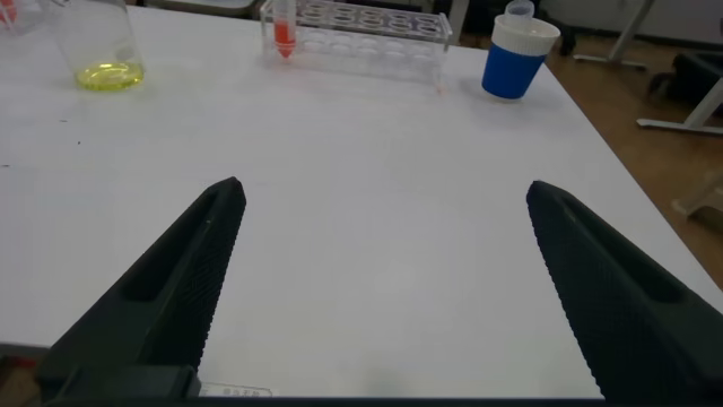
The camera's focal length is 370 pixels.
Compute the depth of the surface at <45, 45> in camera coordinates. About 47.7 cm.
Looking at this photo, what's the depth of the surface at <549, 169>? Around 39.6 cm.
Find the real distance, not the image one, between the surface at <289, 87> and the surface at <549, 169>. roughly 32.1 cm
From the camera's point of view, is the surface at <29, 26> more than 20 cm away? Yes
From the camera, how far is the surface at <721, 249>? The depth is 139.4 cm.
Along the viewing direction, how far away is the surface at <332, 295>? It's roughly 25.9 cm from the lens.
